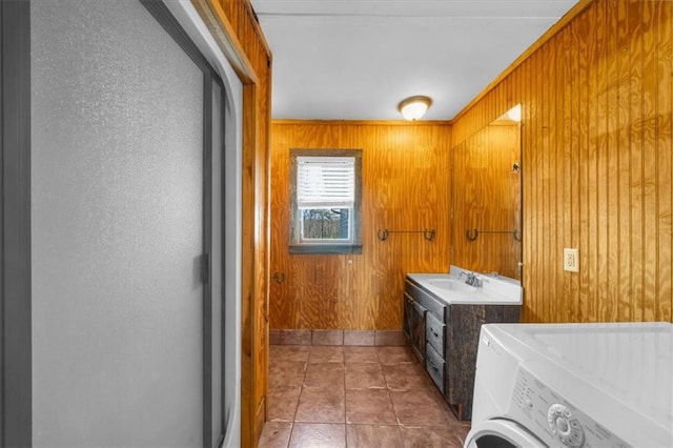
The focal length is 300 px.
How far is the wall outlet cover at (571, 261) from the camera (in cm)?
168.1
